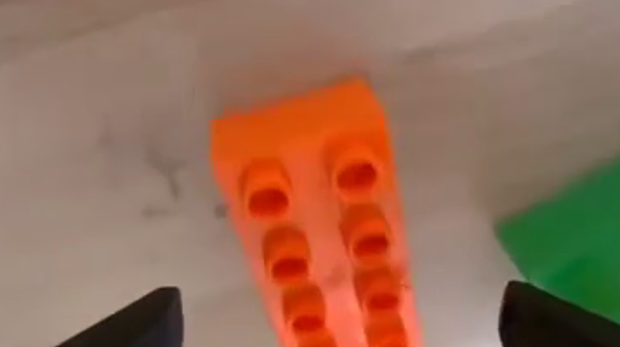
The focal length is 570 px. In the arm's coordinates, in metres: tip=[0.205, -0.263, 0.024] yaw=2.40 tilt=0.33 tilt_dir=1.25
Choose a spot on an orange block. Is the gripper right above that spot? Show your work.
Orange block: pixel (320, 224)
Where the gripper would land: (315, 241)
Gap right in the picture ≈ 0.002 m
Gap up in the picture ≈ 0.004 m
Picture right, in the arm's axes = (cos(yaw), sin(yaw)) = (cos(2.40), sin(2.40)) = (-0.737, 0.675)
Picture up, in the arm's axes = (-sin(yaw), cos(yaw)) = (-0.675, -0.737)
Move = gap right × picture right + gap up × picture up = 0.002 × (-0.737, 0.675) + 0.004 × (-0.675, -0.737) = (-0.004, -0.002) m
Target = tip + move = (0.205, -0.263) + (-0.004, -0.002) = (0.201, -0.265) m
Distance to move = √((-0.004)² + (-0.002)²) = 0.004 m
Lined up (within 0.02 m)? 0.004 < 0.02, so yes
